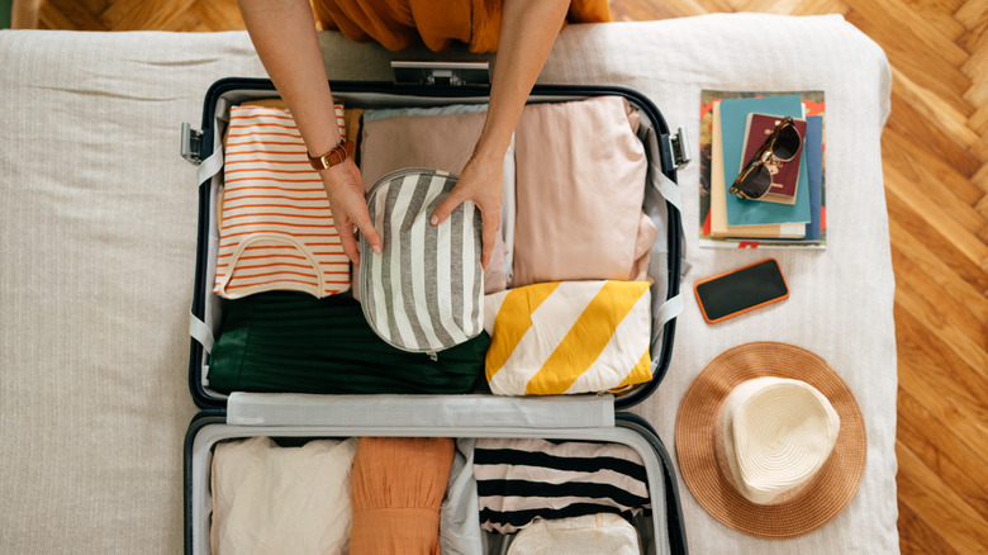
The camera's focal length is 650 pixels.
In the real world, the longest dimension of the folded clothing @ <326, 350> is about 399mm.
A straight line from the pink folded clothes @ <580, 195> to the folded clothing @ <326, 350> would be 444mm long.
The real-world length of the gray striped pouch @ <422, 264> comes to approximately 250mm.
